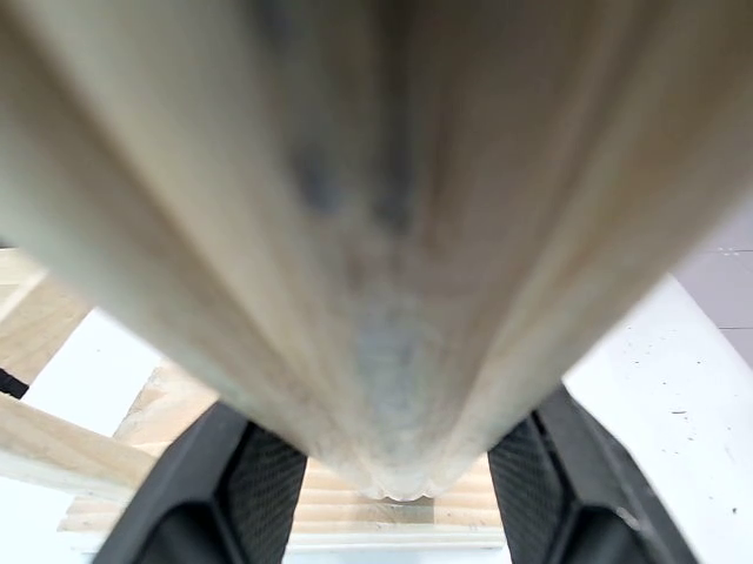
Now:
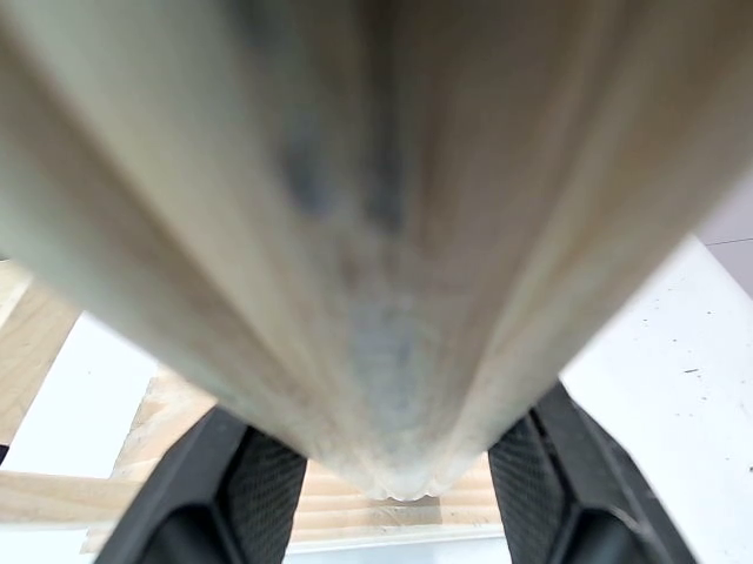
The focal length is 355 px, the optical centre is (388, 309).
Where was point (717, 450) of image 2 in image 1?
[701, 489]
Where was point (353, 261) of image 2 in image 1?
moved
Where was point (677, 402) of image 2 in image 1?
[664, 439]
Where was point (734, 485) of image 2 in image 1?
[718, 524]
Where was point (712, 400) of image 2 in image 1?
[698, 441]
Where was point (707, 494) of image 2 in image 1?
[691, 529]
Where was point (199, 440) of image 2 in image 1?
on the gripper
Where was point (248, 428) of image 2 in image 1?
on the gripper
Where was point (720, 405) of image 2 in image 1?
[706, 447]
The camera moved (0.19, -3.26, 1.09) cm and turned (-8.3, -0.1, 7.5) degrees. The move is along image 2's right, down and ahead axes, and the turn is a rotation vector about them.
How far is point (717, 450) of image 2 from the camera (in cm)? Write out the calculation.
In image 1: (701, 489)
Lens distortion: small
Without the rotation = (701, 489) rotated by (8.3, 0.1, -7.5) degrees = (702, 390)
Shift in y = 390 - 450 = -60 px
Pixels from centre = 390 - 309 = 81 px
Depth = (focal length * move down - pixels from centre * move ahead) / shift = (355 * (-3.26) - 81 * 1.09) / (-60) = (-1157.3 - 88.29) / (-60) = -1245.59 / (-60) = 20.8 cm
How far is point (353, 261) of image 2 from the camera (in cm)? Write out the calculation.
In image 1: it moved, so can't triangulate
Depth ≈ 4.3 cm
